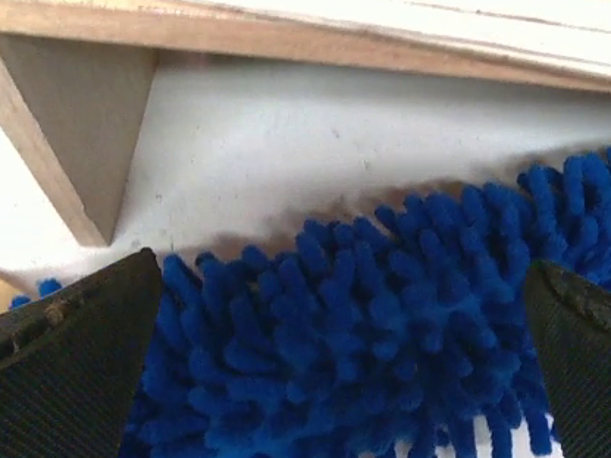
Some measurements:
The blue fluff at (364, 357) from the spot at (481, 272), distance? A rough figure will do.
=> 47 millimeters
Between the spot at (210, 179) and the blue fluff at (364, 357), which is further from where the shot was taken?
=> the spot at (210, 179)
Not the pixel distance, the real one: how far is the spot at (46, 171) from the spot at (210, 179)? A rough figure will do.
=> 77 millimeters
